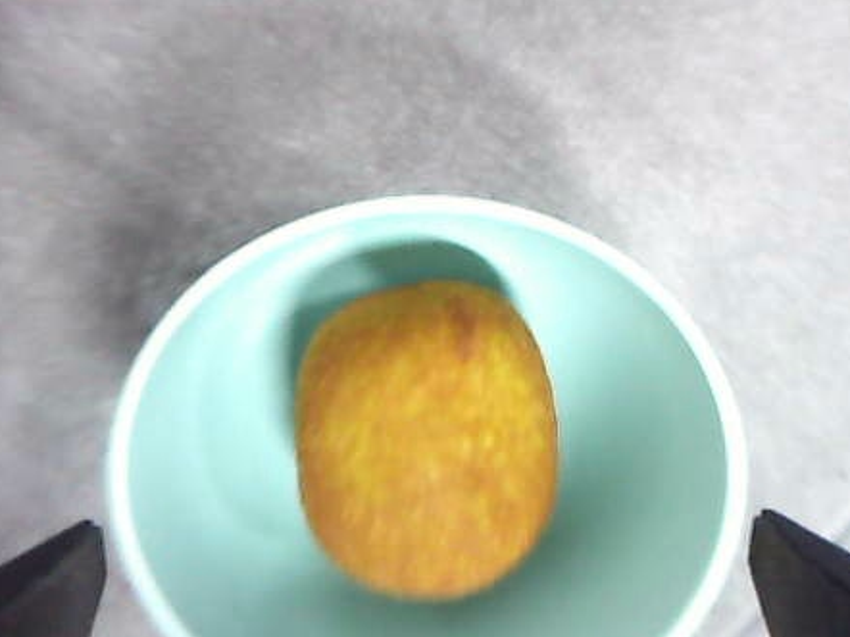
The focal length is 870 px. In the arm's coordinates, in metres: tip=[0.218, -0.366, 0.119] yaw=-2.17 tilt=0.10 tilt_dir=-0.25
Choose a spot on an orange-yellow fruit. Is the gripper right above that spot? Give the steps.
Orange-yellow fruit: at (427, 437)
Where the gripper would land: (445, 406)
Gap right in the picture ≈ -0.004 m
Gap up in the picture ≈ -0.006 m
Picture right, in the arm's axes = (cos(yaw), sin(yaw)) = (cos(-2.17), sin(-2.17)) = (-0.564, -0.826)
Picture up, in the arm's axes = (-sin(yaw), cos(yaw)) = (0.826, -0.564)
Move = gap right × picture right + gap up × picture up = -0.004 × (-0.564, -0.826) + (-0.006) × (0.826, -0.564) = (-0.003, 0.007) m
New position = tip + move = (0.218, -0.366) + (-0.003, 0.007) = (0.215, -0.359) m
Distance to move = √((-0.003)² + 0.007²) = 0.008 m
Lined up (within 0.02 m)? 0.008 < 0.02, so yes
